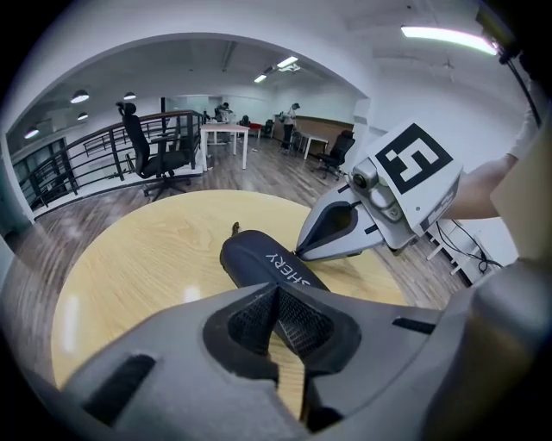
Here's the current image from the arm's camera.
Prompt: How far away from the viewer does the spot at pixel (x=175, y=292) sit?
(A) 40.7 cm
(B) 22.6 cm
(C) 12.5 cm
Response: C

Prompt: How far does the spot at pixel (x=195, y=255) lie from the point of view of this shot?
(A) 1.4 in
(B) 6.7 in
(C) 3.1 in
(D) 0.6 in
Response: B

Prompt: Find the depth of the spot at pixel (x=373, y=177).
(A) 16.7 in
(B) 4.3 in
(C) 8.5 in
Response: B

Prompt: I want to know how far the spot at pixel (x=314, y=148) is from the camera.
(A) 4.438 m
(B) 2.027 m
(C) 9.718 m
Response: A

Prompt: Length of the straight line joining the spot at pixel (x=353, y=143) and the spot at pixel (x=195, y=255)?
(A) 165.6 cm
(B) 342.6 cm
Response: B

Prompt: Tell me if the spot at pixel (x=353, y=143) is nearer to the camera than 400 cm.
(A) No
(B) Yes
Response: B

